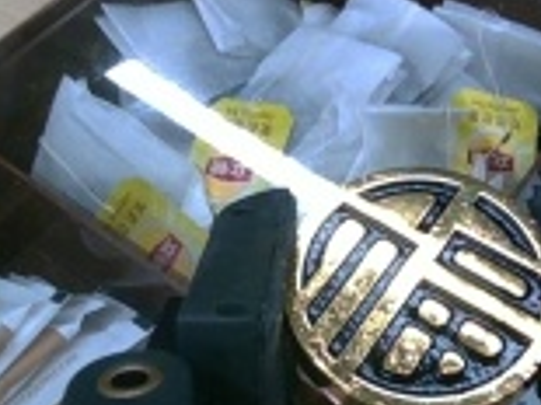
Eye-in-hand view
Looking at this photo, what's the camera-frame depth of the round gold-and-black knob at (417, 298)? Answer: 88 mm
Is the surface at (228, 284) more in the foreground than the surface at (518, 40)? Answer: Yes
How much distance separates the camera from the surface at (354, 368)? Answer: 85 mm
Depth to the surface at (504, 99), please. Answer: 212 mm
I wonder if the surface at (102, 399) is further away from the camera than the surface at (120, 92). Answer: No
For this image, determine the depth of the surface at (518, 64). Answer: 210 mm
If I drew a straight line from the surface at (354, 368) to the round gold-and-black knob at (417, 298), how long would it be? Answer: 11 mm
